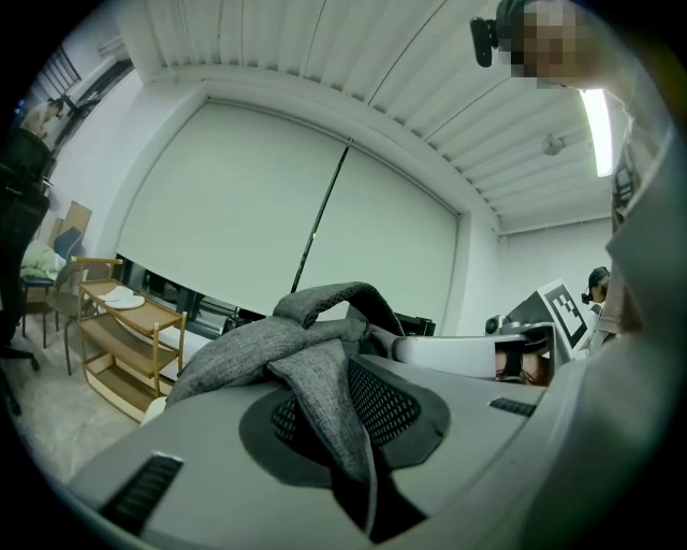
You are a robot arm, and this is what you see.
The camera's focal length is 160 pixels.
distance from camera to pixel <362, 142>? That's 137 centimeters.
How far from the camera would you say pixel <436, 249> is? Close to 171 centimeters.
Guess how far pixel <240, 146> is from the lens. Looks like 105 centimeters.
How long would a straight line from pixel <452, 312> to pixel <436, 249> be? Just about 75 centimeters.
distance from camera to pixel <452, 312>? The camera is 166 centimeters from pixel <452, 312>.
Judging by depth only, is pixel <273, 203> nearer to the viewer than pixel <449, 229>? yes
